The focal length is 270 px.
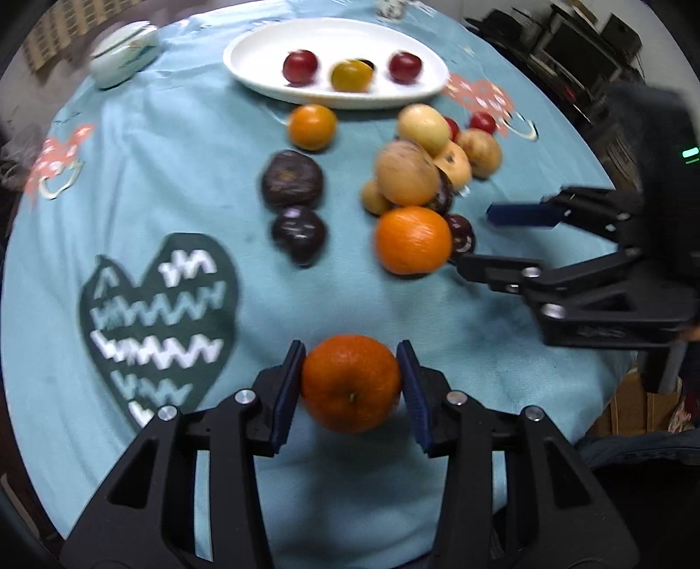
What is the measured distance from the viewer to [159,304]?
13.5cm

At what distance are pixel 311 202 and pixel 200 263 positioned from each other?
8.1cm

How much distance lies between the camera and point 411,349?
11.1cm

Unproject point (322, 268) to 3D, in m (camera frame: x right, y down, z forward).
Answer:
(-0.017, -0.006, 0.163)

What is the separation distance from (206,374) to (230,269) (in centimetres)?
6.5

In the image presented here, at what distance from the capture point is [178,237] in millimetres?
152

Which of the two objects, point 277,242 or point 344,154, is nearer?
point 277,242

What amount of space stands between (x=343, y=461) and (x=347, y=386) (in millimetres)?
66

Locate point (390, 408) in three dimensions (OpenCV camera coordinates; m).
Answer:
(0.017, 0.055, 0.102)

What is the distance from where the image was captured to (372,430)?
13.2 centimetres

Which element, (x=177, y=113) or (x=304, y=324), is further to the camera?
(x=177, y=113)

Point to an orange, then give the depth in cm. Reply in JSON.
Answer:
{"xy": [351, 387], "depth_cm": 9.7}

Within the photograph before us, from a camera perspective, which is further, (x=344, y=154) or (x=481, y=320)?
(x=344, y=154)

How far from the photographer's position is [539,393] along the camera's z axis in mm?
151

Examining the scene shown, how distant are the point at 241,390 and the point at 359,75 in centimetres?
24.9

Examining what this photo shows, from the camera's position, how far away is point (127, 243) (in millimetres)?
142

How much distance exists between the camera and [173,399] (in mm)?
120

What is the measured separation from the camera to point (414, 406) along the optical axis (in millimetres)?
85
